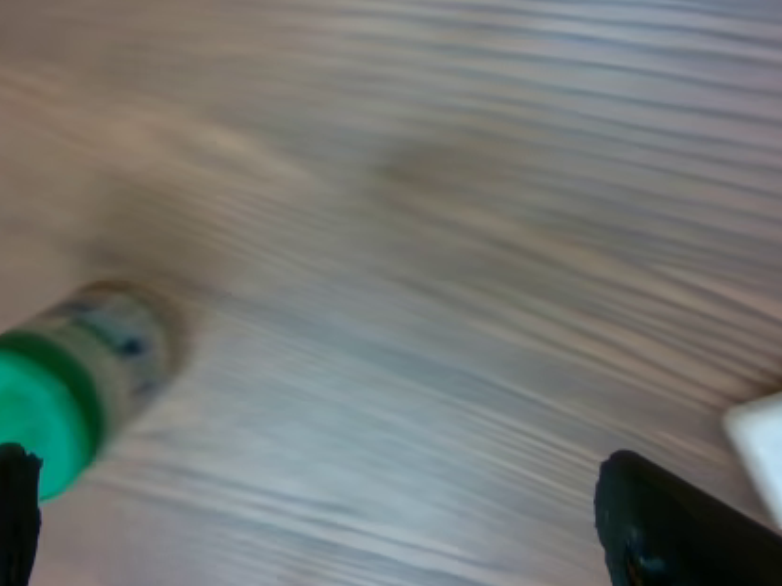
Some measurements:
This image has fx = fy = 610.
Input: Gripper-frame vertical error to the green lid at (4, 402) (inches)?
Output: You'd move 2.9 inches down.
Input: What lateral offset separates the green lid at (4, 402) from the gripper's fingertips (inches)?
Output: It's 4.9 inches to the left.
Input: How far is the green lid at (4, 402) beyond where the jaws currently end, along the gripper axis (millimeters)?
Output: 113 millimeters.
